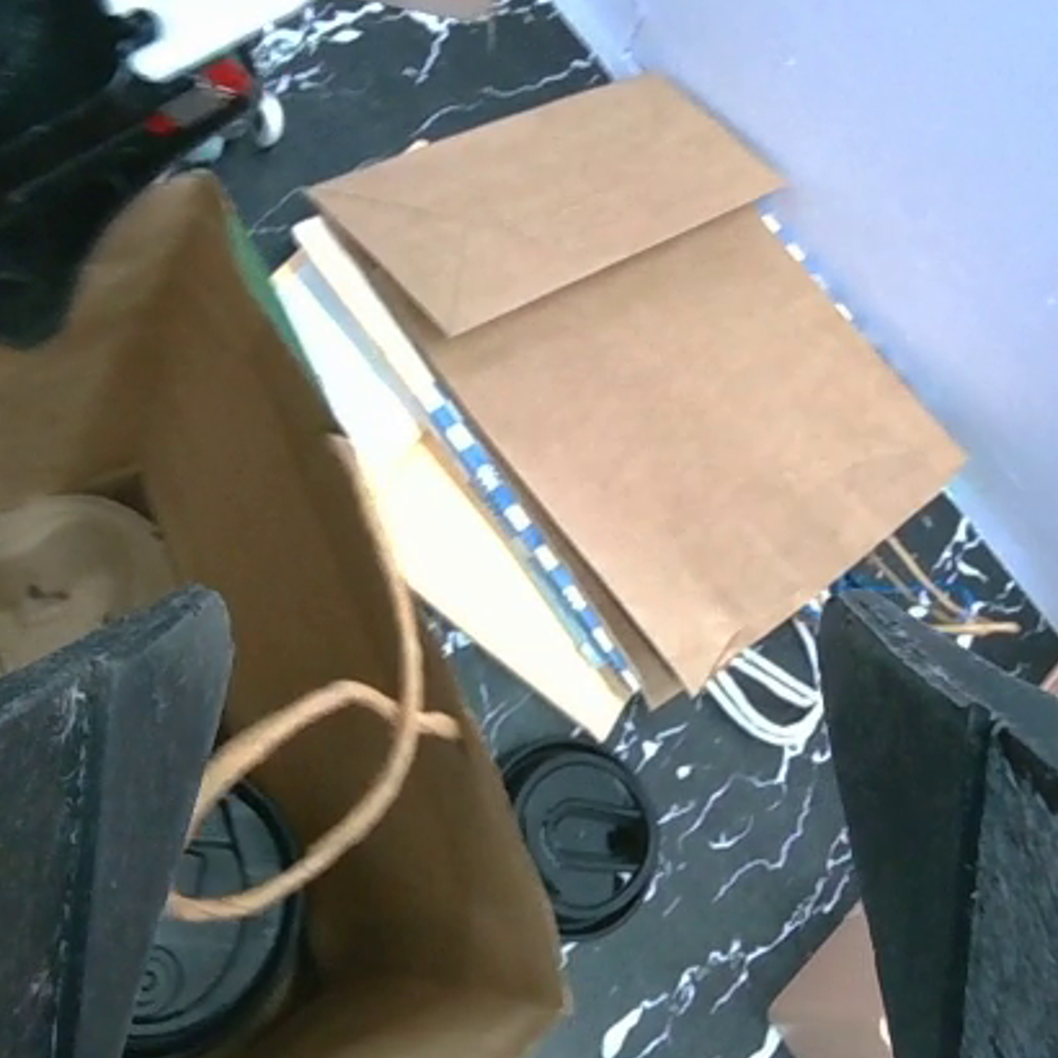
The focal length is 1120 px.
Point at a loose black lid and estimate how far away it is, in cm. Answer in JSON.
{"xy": [576, 824], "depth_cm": 49.3}
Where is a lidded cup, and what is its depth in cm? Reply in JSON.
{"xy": [212, 945], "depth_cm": 32.4}
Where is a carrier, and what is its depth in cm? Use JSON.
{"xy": [24, 581], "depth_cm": 37.7}
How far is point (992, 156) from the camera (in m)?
0.576
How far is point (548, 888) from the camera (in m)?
0.477
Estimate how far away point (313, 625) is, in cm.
31.7
